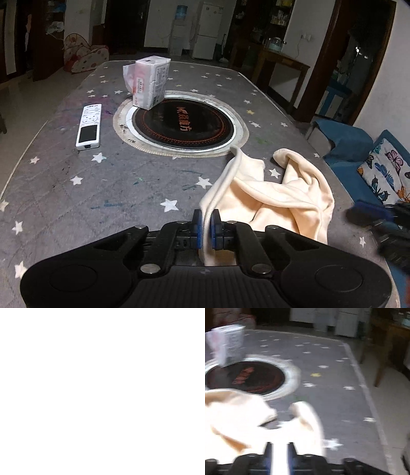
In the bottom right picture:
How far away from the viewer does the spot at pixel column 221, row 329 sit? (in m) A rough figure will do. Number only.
0.50
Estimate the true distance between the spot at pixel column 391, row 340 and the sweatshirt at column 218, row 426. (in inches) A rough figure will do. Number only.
83
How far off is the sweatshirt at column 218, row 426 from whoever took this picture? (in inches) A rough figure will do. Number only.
9
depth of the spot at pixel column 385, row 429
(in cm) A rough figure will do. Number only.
151
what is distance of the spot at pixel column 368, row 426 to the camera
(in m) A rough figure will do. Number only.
0.38
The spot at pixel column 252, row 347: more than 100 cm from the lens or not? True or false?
false
